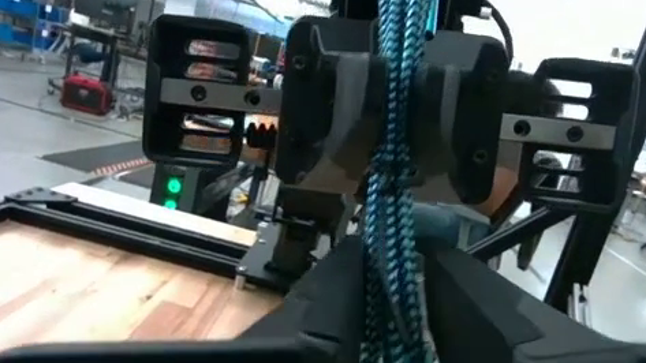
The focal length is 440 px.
Nearer to camera: pixel [462, 322], or pixel [172, 146]? pixel [462, 322]
Is pixel [127, 285] located more distant from the camera compared to pixel [230, 116]? Answer yes or no. yes
How far is pixel [174, 190] from me, looking through this camera? 220.7 cm
Tell me the distance from the camera to pixel [30, 32]. 537.3 cm
